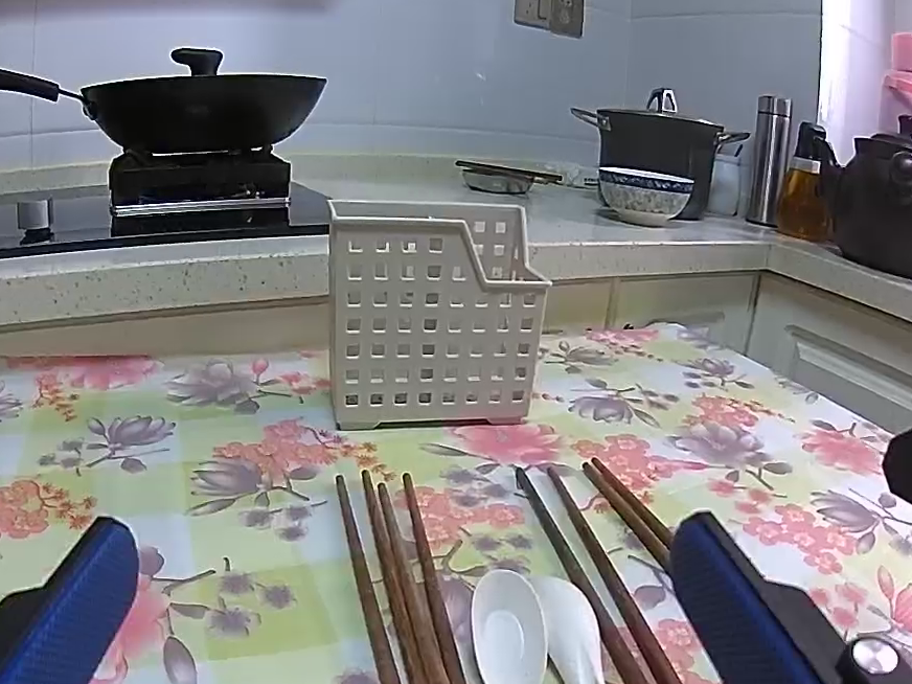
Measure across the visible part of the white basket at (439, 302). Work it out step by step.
Real size ≈ 14.3 cm
Edges: (333, 315), (543, 315)
Size in pixels = 543 − 333 = 210 px
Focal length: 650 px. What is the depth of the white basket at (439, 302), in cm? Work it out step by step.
Distance from the camera = focal length × real size / size in pixels = 650 × 14.3 / 210 = 44.3 cm
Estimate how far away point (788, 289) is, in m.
0.800
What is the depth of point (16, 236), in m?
0.536
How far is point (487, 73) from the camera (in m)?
1.191
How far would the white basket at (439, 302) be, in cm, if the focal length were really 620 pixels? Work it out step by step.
Distance from the camera = focal length × real size / size in pixels = 620 × 14.3 / 210 = 42.2 cm
